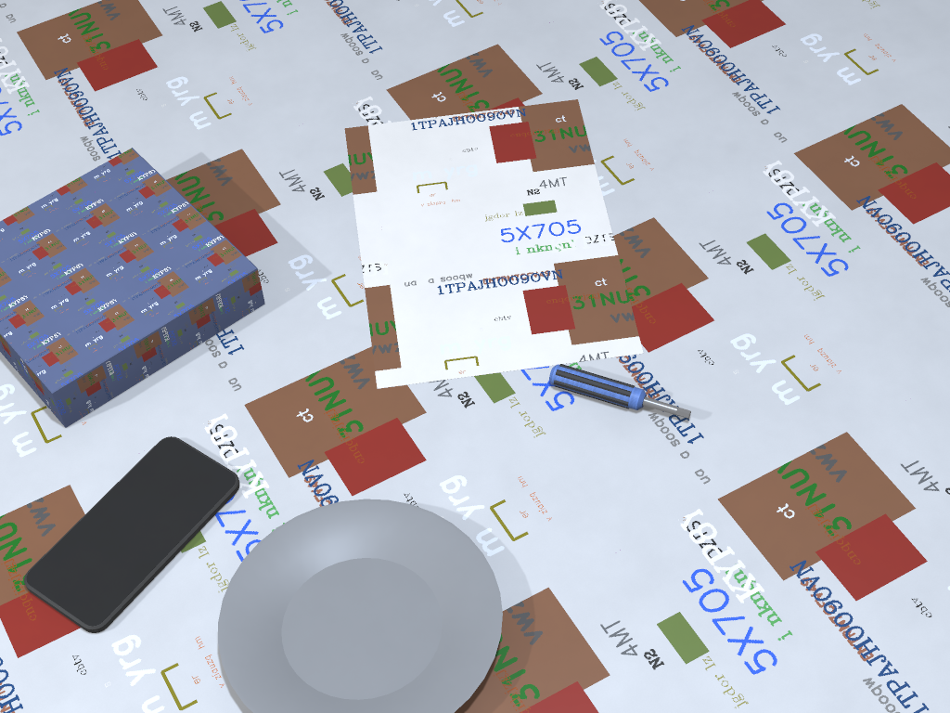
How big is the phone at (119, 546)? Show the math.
Physical span: about 15.8 cm
Edges: (57, 609), (209, 457)
Apparent span = sqrt((209 - 57)^2 + (609 - 457)^2) = 215 px
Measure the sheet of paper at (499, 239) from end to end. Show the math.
Physical span: about 21.0 cm
Edges: (360, 258), (610, 225)
Apparent span = sqrt((610 - 360)^2 + (258 - 225)^2) = 252 px
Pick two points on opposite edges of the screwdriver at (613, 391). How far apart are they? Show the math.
Physical span: about 11.1 cm
Edges: (550, 372), (689, 414)
Apparent span = sqrt((689 - 550)^2 + (414 - 372)^2) = 145 px
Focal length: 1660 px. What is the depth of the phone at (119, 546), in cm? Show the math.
Distance from the camera = focal length * physical span / apparent span = 1660 * 15.8 / 215 = 122.0 cm
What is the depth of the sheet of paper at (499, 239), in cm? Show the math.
Distance from the camera = focal length * physical span / apparent span = 1660 * 21.0 / 252 = 138.3 cm
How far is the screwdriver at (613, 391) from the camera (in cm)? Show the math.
Distance from the camera = focal length * physical span / apparent span = 1660 * 11.1 / 145 = 127.1 cm
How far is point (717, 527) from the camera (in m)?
1.195
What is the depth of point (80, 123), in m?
1.494
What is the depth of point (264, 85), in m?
1.515
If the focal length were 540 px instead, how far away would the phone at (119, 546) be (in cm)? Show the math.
Distance from the camera = focal length * physical span / apparent span = 540 * 15.8 / 215 = 39.7 cm
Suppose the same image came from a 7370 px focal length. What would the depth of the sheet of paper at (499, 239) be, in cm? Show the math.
Distance from the camera = focal length * physical span / apparent span = 7370 * 21.0 / 252 = 614.2 cm
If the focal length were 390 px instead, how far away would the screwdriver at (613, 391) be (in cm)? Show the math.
Distance from the camera = focal length * physical span / apparent span = 390 * 11.1 / 145 = 29.9 cm
